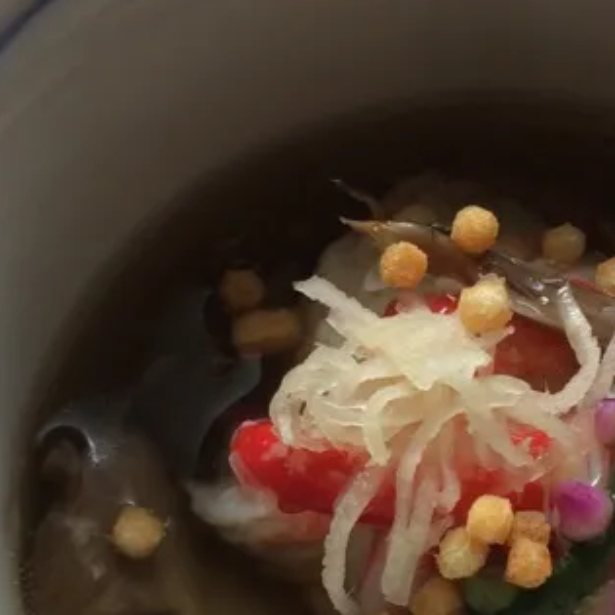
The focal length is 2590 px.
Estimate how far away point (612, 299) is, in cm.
19.4
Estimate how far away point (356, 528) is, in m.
0.187
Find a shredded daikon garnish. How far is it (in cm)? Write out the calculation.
Position in the image: (420, 422)
Opposite edges: (287, 442), (592, 387)
Size in pixels = sqrt((592 - 287)**2 + (442 - 387)**2) = 310 px
Real size ~ 2.2 cm
Distance from the camera = focal length * real size / size in pixels = 2590 * 2.2 / 310 = 18.4 cm
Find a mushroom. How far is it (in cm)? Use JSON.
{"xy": [129, 578], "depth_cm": 19.5}
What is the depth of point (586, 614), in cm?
18.5
